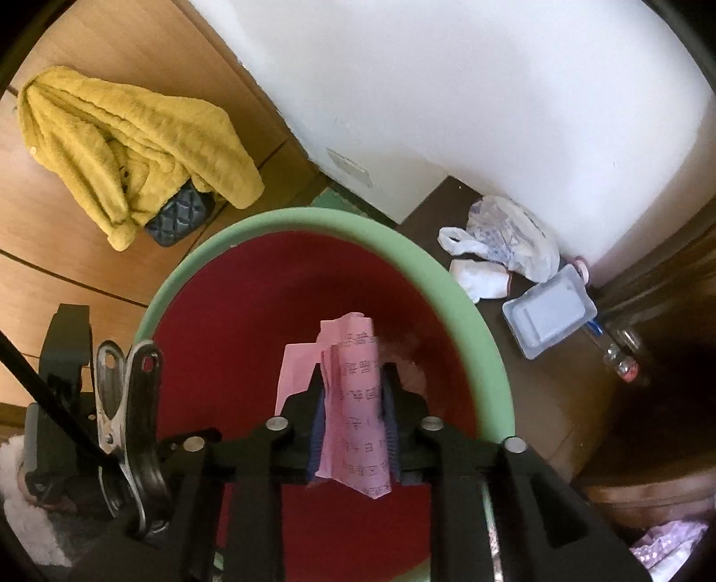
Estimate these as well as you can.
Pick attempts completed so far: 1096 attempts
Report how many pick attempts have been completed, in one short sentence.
1096 pick attempts have been completed.
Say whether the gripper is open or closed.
Closed on something
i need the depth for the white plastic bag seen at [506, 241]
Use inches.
11.0
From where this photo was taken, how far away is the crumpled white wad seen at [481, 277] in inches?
12.7
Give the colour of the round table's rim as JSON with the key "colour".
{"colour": "light green"}
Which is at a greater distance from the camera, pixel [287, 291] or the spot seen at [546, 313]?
spot seen at [546, 313]
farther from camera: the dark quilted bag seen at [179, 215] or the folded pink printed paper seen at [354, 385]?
dark quilted bag
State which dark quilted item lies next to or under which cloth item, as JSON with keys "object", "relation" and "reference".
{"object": "dark quilted item", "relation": "under", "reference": "cloth"}
